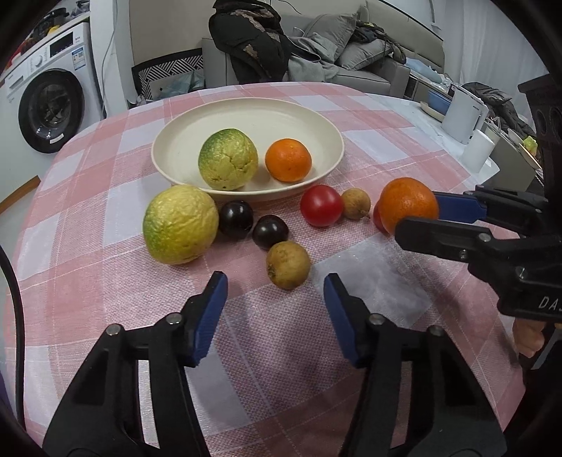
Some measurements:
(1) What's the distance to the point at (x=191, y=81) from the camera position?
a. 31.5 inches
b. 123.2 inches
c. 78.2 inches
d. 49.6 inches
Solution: d
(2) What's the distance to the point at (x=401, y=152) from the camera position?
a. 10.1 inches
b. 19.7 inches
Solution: a
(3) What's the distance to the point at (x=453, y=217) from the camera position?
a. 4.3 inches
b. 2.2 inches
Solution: a
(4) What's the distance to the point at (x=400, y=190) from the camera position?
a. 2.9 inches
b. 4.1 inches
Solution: b
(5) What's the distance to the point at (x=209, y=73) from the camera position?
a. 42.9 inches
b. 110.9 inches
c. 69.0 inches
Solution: a
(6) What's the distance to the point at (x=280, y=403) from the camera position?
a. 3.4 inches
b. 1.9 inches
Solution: a
